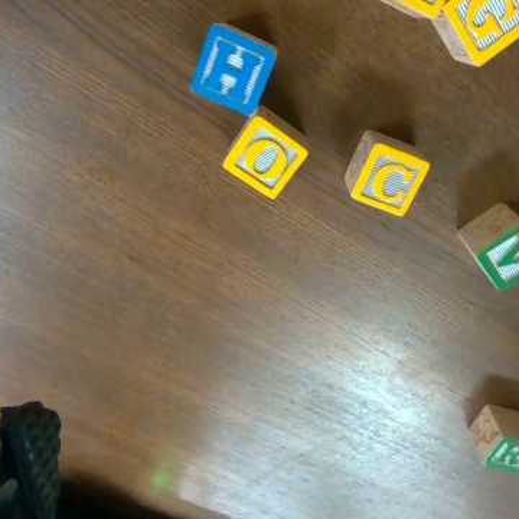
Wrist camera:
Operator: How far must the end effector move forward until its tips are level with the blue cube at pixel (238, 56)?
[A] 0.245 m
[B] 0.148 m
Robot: [B]
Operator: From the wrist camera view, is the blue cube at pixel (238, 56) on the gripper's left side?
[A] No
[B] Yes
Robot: [B]
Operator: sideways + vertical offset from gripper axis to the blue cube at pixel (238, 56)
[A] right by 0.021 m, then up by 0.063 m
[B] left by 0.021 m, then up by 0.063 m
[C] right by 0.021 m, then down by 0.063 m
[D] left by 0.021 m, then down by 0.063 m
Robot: [B]
